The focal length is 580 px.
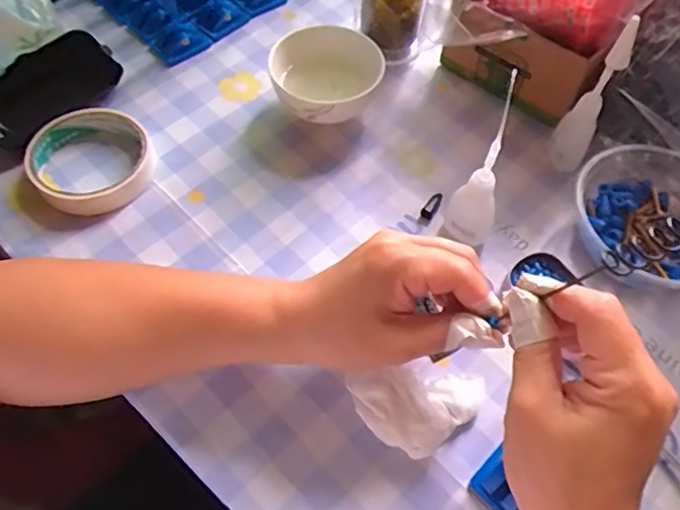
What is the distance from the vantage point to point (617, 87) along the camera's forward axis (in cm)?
40.6

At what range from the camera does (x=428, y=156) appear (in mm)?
457

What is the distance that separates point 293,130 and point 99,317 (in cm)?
22.1

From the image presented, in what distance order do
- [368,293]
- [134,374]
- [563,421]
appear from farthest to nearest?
[134,374]
[368,293]
[563,421]

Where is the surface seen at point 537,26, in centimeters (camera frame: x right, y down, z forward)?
(14.9, -17.1, 43.0)

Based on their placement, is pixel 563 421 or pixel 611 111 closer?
pixel 563 421

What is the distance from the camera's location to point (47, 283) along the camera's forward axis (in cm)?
33.0

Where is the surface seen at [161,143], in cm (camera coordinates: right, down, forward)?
(-14.1, -8.8, 46.2)

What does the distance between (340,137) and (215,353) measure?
8.52 inches

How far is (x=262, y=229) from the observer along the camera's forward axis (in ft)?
1.382

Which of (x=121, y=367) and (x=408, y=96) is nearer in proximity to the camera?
(x=121, y=367)

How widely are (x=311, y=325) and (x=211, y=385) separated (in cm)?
9.7

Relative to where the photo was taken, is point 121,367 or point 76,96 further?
point 76,96

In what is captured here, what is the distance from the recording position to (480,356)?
0.379m

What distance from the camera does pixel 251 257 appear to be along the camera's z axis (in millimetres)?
413

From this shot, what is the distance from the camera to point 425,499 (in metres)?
0.331

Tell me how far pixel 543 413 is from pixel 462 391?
0.375 ft

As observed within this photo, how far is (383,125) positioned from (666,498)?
32.4 cm

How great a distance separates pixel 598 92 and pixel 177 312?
1.051 ft

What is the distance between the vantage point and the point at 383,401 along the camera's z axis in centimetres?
34.2

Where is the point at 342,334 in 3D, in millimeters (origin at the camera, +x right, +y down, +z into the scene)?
(1, 41, 302)

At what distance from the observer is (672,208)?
1.377 ft

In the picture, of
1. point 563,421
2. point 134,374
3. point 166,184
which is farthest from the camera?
point 166,184
